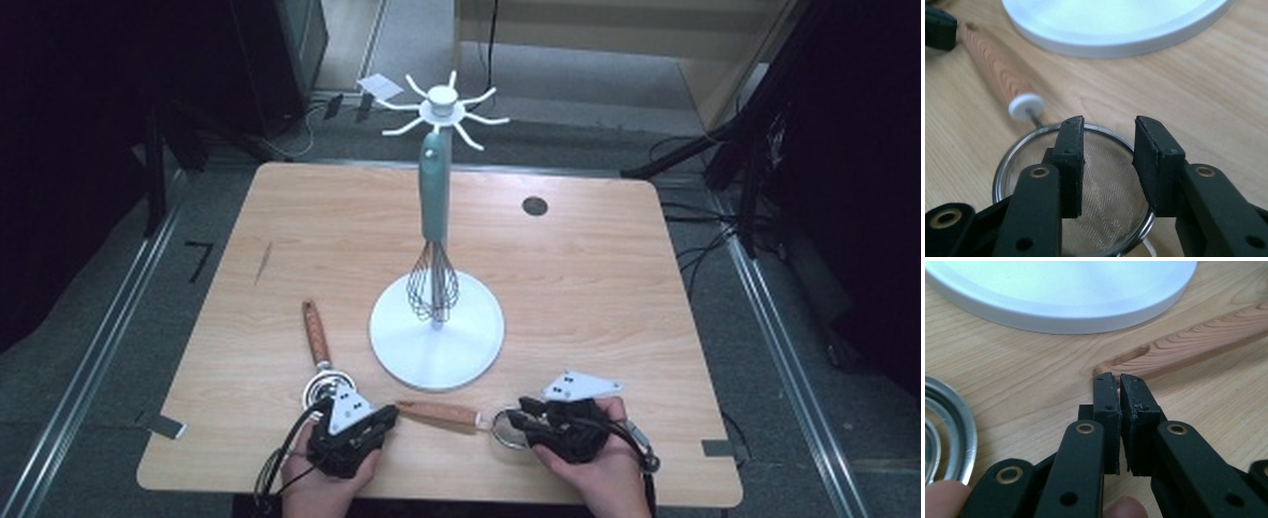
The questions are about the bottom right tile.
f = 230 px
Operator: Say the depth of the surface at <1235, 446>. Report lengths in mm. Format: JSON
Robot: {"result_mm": 112}
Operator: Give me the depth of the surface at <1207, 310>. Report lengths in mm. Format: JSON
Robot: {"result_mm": 159}
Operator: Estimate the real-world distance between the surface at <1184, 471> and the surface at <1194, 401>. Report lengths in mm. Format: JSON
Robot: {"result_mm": 75}
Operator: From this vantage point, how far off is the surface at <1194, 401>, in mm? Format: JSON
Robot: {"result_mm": 121}
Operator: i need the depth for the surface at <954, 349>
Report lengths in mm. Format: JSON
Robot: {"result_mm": 116}
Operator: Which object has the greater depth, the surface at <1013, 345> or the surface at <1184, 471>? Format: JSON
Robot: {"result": "surface at <1013, 345>"}
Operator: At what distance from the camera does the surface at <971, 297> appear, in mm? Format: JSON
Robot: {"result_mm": 120}
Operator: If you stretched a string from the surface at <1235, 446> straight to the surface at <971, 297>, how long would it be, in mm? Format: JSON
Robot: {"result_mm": 152}
